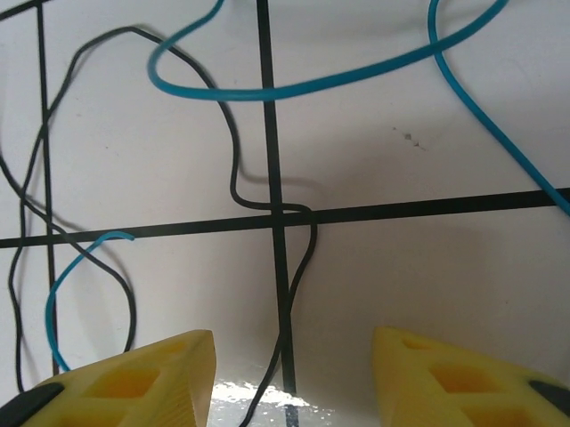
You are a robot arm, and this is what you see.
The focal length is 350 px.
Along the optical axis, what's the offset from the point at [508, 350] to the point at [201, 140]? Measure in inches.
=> 1.2 inches
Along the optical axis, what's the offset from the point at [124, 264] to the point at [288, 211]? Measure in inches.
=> -0.9 inches
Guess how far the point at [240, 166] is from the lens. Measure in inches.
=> 4.4 inches
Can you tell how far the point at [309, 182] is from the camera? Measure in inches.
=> 4.1 inches
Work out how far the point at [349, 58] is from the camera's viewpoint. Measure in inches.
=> 3.9 inches
